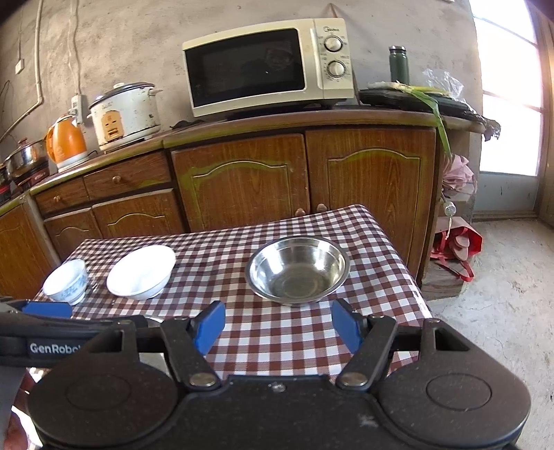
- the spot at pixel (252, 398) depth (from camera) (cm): 5
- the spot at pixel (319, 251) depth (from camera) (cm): 46
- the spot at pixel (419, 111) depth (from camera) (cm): 56
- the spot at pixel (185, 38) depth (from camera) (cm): 84
